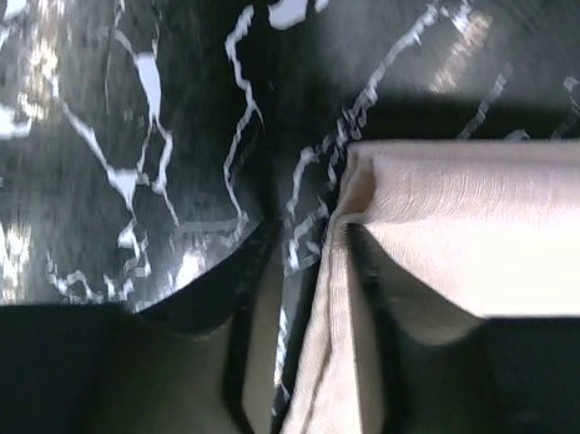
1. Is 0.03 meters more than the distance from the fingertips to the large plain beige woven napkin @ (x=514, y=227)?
no
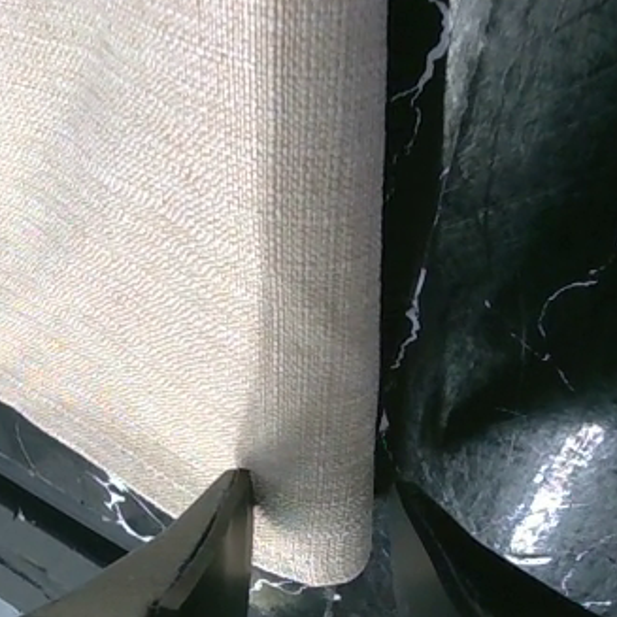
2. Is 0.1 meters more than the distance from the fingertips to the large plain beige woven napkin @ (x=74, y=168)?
yes
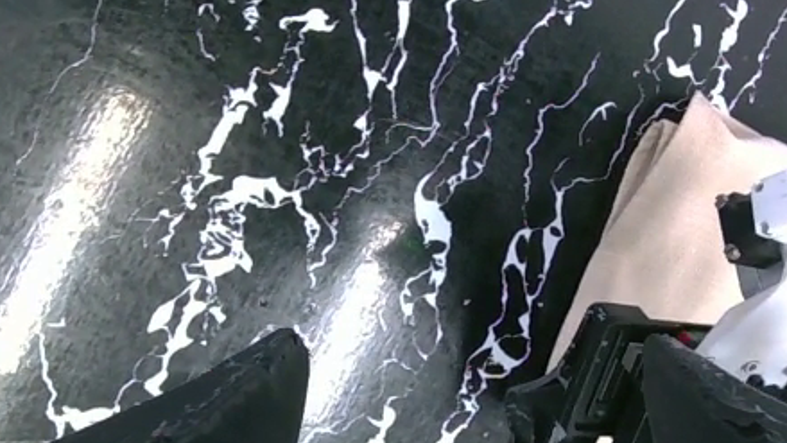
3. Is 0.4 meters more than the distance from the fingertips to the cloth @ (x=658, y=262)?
yes
